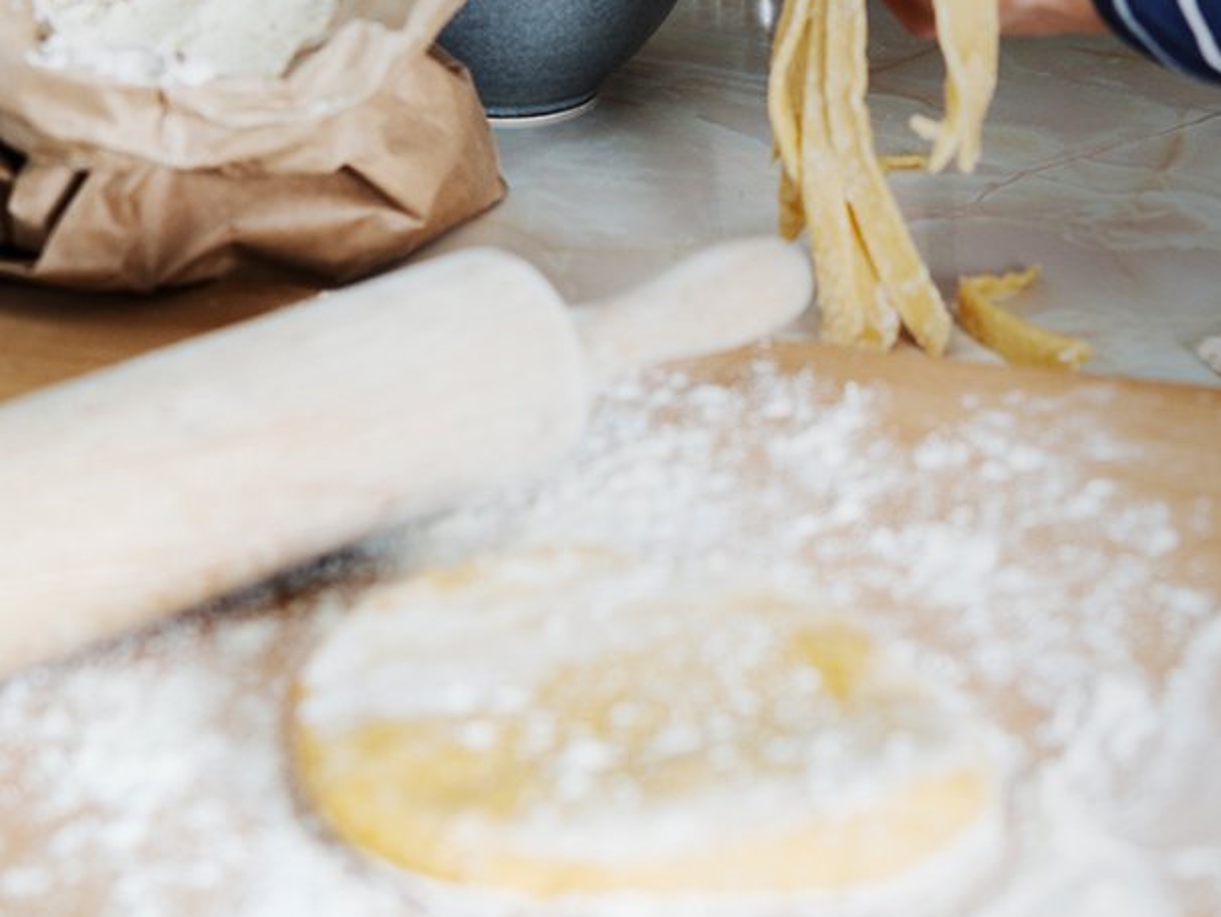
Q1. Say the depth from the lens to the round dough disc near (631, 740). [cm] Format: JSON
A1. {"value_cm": 93.0}

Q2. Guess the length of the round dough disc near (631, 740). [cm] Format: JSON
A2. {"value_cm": 16.0}

